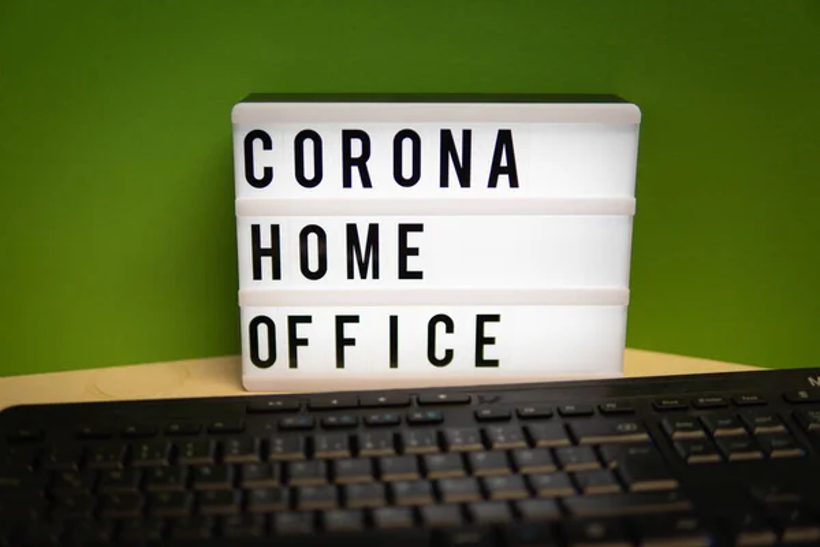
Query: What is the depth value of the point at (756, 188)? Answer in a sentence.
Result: The camera's distance to the point at (756, 188) comes out to 88.9 cm.
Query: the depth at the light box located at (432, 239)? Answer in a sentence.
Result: The distance between the lens and the light box located at (432, 239) is 81.9 cm.
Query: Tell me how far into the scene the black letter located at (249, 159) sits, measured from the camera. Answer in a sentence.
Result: Along the camera's viewing axis, the black letter located at (249, 159) is 79.8 cm out.
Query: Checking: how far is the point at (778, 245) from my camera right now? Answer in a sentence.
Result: The distance from the camera to the point at (778, 245) is 90.0 cm.
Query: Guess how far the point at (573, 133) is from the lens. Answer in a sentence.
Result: In this image, the depth of the point at (573, 133) is roughly 80.8 cm.
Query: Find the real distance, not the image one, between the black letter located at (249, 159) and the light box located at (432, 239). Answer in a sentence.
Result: The distance of the black letter located at (249, 159) from the light box located at (432, 239) is about 11.4 cm.
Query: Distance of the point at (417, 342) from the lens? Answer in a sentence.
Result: Along the camera's viewing axis, the point at (417, 342) is 83.5 cm out.
